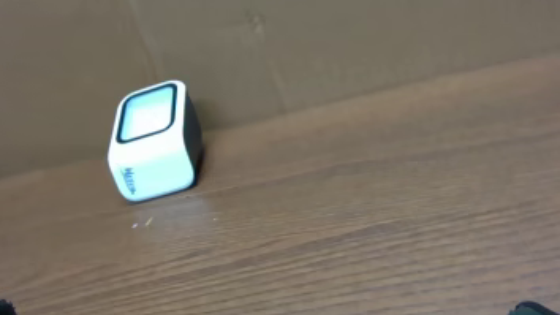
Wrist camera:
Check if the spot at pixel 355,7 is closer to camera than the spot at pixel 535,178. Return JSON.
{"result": false}
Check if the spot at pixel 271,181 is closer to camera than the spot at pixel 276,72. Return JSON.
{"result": true}
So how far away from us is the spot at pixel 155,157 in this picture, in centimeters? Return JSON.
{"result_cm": 53.4}
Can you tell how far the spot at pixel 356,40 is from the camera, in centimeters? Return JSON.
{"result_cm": 59.1}
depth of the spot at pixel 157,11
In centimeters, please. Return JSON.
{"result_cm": 61.1}
